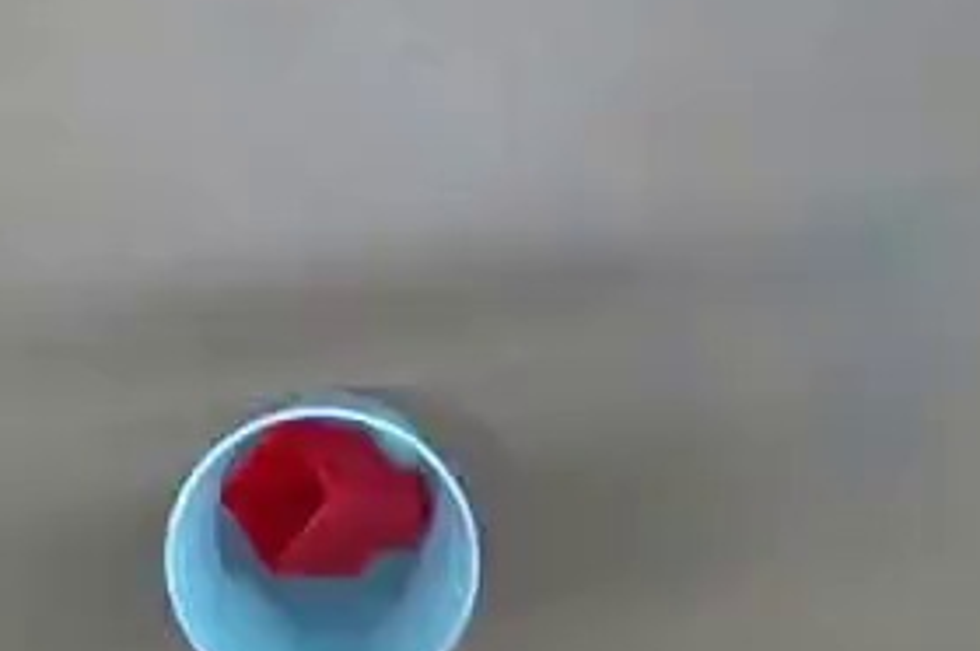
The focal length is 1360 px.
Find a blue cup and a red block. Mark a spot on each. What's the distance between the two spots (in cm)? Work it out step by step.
Blue cup: at (302, 645), depth ≈ 36.1 cm
Red block: at (316, 498), depth ≈ 36.5 cm
Gap in the image plane ≈ 3.9 cm
Depth gap = 36.5 - 36.1 = 0.4 cm
Total distance = sqrt(gap in the image plane^2 + depth gap^2) = sqrt(3.9^2 + 0.4^2) = 3.9 cm
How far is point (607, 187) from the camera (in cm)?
40.3
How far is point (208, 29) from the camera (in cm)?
39.9
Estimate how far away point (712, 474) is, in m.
0.411
